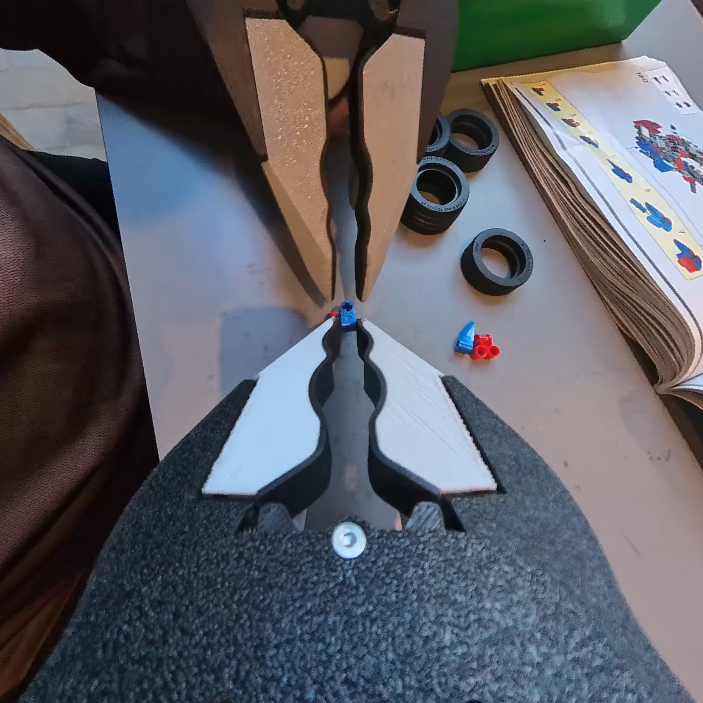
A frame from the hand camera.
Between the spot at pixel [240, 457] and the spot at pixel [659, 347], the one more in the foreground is the spot at pixel [240, 457].
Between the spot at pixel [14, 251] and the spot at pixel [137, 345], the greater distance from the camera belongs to the spot at pixel [137, 345].
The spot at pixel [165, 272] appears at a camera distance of 16.7 centimetres.
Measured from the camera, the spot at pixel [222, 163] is 18.9 centimetres away.
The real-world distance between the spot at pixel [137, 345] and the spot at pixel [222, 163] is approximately 12.9 centimetres.
